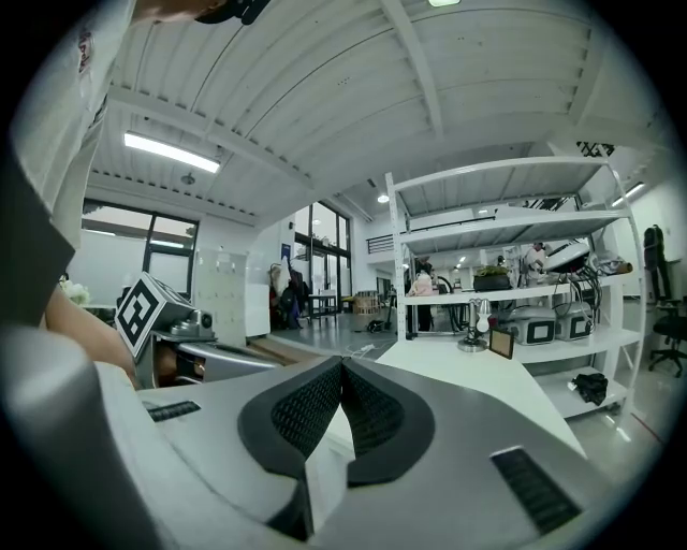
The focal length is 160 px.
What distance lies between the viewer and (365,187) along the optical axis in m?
4.949

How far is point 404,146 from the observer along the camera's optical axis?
1600mm

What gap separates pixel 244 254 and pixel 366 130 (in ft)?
9.151

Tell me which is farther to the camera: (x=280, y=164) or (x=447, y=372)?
(x=280, y=164)

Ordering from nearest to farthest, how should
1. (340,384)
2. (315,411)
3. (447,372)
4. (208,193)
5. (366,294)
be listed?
(315,411)
(340,384)
(447,372)
(208,193)
(366,294)

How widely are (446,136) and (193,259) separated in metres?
4.343

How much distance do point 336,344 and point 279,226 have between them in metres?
3.148

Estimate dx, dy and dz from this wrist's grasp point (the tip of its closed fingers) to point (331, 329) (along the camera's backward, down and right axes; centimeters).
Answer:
(-324.9, 112.3, -24.4)

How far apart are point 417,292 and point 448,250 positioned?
59.8cm

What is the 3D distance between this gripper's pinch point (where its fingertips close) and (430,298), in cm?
95.7

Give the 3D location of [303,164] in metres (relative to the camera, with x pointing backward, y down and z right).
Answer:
(-1.978, -1.516, -0.551)

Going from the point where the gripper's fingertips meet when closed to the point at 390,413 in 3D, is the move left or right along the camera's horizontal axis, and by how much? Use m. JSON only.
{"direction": "right", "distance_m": 0.028}

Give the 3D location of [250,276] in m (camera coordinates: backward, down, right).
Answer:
(-3.012, 0.051, -1.854)

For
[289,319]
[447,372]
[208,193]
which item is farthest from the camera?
[289,319]

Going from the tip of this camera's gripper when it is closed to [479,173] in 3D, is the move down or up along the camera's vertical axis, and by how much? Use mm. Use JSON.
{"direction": "up", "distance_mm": 744}

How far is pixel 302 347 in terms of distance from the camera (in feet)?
7.617

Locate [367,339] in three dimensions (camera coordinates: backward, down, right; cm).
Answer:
(-246.6, 105.0, 39.3)

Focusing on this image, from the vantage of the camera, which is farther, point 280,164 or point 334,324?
point 334,324

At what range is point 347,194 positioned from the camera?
5.295 metres

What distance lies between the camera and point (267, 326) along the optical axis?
297.3 cm

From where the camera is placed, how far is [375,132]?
1495 mm

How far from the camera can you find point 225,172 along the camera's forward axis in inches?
73.19

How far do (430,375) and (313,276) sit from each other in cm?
465.5

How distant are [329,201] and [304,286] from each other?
3.257 m

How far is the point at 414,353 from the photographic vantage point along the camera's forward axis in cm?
69.6

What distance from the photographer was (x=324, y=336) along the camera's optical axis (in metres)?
2.791

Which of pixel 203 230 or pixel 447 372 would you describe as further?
pixel 203 230
